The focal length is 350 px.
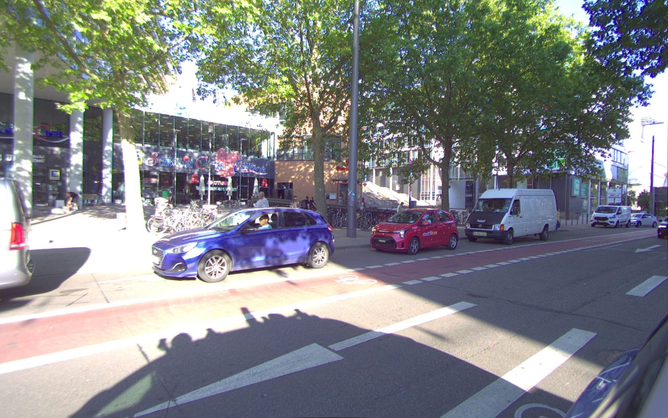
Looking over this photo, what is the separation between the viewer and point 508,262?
31.1ft

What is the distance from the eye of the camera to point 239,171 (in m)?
42.2

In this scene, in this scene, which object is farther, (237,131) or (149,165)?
(237,131)

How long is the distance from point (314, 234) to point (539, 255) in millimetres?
7528

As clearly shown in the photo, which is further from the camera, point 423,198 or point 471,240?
point 423,198

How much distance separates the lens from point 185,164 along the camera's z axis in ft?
129

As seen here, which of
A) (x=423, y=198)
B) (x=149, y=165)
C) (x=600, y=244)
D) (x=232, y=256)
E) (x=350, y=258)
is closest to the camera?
(x=232, y=256)

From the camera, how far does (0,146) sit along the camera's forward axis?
27.1m

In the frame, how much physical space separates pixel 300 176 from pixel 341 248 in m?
33.4

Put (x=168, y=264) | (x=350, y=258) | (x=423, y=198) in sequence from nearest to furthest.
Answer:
(x=168, y=264)
(x=350, y=258)
(x=423, y=198)

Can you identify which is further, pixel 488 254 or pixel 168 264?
pixel 488 254

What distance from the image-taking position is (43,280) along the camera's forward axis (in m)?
6.58

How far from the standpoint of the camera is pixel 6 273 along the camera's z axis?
4.81 m

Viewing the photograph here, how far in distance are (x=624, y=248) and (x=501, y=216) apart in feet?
14.6

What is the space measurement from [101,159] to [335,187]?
25.8m

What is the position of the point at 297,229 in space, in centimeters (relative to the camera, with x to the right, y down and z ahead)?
(-76, 55, 811)

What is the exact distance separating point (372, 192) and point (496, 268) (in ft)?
200

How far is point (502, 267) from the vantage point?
875 cm

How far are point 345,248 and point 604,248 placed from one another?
1027 cm

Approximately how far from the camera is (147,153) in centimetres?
3682

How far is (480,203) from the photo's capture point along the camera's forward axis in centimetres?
1666

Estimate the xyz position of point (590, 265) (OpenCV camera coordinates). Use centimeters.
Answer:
(690, 154, 911)

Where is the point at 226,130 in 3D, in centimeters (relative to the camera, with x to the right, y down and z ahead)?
(-1254, -871, 4206)
